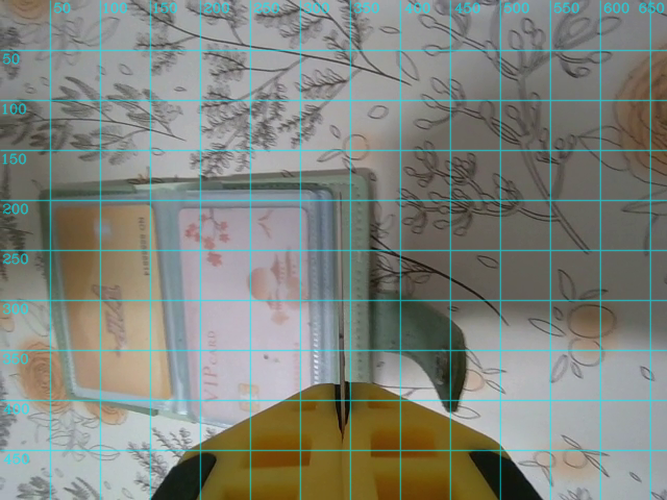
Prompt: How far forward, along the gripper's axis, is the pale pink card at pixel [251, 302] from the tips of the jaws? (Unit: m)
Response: 0.062 metres.

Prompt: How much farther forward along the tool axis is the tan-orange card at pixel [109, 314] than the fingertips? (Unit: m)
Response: 0.083 metres.

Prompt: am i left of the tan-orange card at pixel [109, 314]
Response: No.

